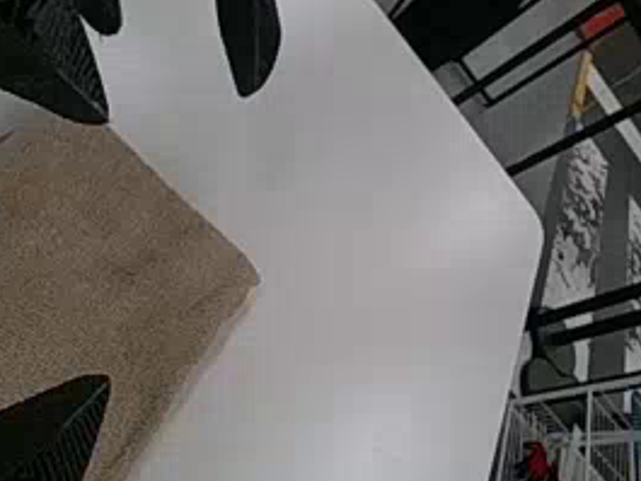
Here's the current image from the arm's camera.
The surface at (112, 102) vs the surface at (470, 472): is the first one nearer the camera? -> Yep
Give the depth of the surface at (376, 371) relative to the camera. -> The surface at (376, 371) sits about 42.0 cm away.
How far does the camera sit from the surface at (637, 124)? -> Its depth is about 503.9 cm.
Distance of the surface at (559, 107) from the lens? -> It's about 372.6 cm away.
